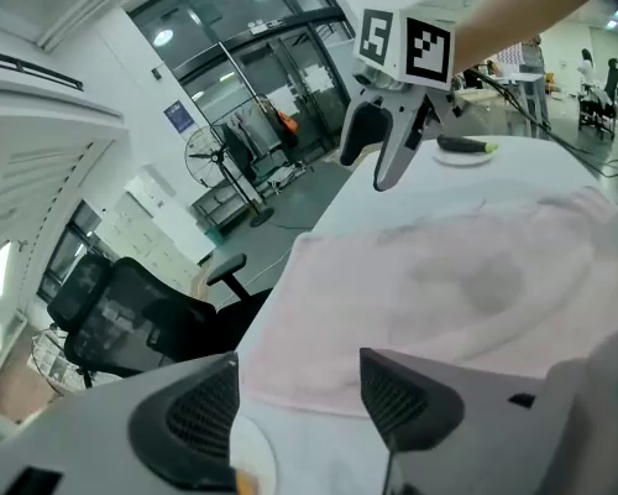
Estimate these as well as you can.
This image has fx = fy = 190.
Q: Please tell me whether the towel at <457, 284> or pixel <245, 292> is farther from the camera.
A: Pixel <245, 292>.
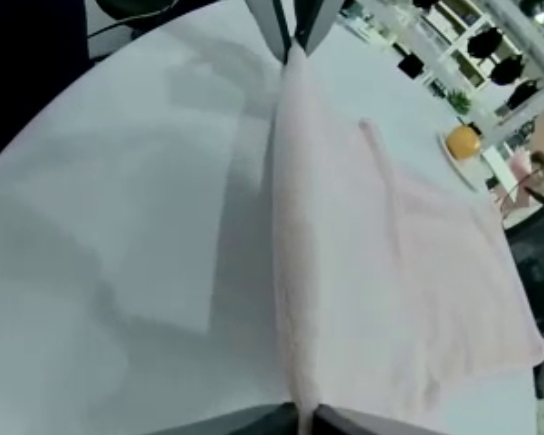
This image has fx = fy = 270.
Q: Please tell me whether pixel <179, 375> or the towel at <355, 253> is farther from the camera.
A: The towel at <355, 253>.
